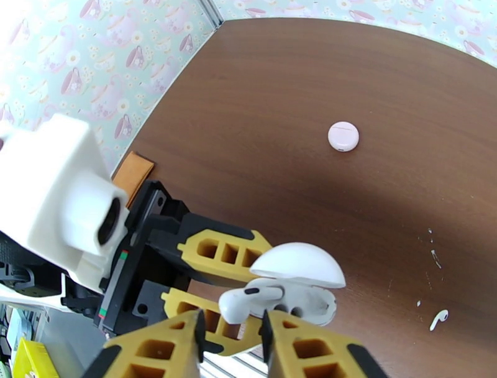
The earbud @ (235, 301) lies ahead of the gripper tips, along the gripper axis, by 1.6 cm.
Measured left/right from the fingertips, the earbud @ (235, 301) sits 0.3 cm left.
